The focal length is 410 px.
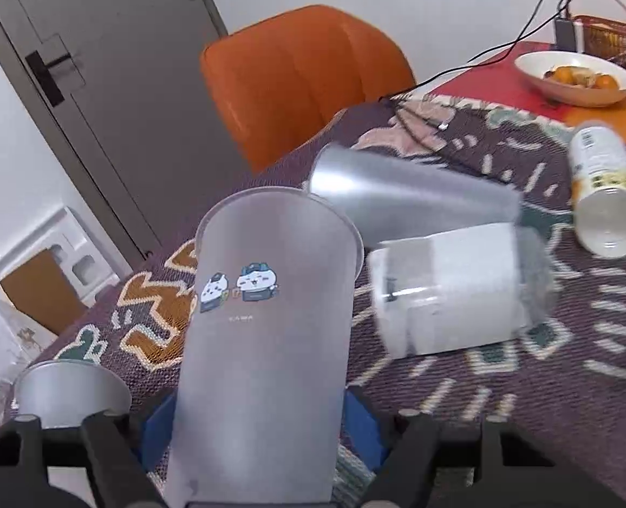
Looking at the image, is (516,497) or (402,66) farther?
(402,66)

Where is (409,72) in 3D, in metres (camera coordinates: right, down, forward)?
(0.227, -0.416, 0.840)

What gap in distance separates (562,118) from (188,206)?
1533mm

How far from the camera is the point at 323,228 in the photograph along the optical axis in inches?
6.44

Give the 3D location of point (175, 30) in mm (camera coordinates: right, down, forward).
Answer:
(-530, -942, 1417)

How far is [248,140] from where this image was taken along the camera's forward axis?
2.116 feet

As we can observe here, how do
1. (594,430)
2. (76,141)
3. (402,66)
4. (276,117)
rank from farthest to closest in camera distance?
1. (76,141)
2. (402,66)
3. (276,117)
4. (594,430)

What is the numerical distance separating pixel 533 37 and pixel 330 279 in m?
0.937

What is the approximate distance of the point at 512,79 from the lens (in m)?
0.575

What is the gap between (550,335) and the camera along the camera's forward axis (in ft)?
0.734

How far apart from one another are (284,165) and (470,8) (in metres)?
0.780

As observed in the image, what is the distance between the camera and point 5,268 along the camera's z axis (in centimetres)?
119.6

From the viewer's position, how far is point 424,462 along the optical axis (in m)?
0.074

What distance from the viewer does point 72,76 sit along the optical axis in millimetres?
1198

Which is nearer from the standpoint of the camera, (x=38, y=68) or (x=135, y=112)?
(x=38, y=68)

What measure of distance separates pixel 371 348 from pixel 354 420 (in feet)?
0.447

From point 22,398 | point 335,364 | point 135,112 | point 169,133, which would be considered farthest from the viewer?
point 169,133

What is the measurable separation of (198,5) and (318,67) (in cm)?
105.0

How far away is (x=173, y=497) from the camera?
106 millimetres

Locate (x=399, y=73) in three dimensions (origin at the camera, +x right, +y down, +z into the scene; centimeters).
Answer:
(20.0, -40.3, 82.4)

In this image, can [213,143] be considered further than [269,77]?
Yes

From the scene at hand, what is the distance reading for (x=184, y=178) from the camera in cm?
165.3

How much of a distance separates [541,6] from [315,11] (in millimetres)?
528
